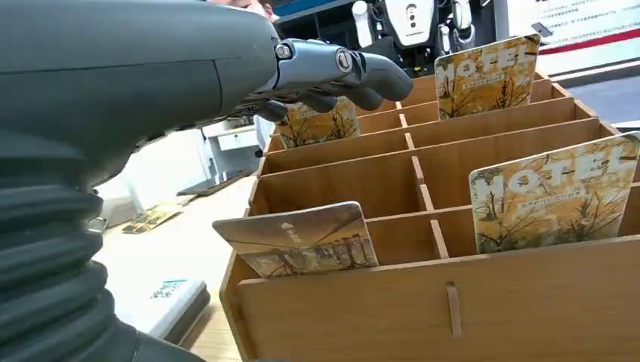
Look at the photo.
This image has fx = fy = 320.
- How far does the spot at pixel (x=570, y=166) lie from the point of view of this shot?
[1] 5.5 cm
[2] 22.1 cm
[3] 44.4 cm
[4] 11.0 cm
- [4]
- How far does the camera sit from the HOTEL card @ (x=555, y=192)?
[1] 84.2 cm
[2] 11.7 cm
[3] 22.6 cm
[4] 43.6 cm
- [2]
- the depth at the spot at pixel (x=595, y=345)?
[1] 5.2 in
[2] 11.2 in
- [1]
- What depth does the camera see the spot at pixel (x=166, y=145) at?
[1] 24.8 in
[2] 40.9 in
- [1]
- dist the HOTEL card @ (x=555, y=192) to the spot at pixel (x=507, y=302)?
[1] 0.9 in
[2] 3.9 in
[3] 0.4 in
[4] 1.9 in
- [4]
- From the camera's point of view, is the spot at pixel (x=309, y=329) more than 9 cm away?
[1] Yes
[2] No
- [1]
